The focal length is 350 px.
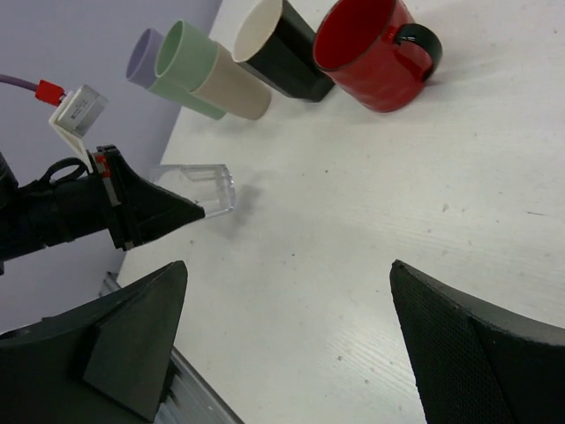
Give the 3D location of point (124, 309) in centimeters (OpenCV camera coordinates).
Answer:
(-4.4, 2.5, 9.3)

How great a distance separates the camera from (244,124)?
0.552 m

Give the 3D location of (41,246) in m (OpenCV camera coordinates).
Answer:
(-0.225, 0.026, 0.312)

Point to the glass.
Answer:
[199, 190]

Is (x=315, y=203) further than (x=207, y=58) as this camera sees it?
No

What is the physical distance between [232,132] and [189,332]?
1.044ft

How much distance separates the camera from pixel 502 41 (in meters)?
0.291

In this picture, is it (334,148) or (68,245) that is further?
(68,245)

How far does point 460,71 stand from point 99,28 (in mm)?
682

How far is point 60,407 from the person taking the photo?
6.8cm

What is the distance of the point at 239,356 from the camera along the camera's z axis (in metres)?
0.404

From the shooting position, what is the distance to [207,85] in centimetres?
44.9

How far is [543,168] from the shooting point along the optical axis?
243 millimetres

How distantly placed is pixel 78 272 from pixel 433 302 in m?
0.797

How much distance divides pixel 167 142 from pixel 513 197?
0.725 metres

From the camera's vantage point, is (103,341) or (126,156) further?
(126,156)

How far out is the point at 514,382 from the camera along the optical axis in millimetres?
66

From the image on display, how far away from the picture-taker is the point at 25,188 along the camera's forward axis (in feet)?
0.993
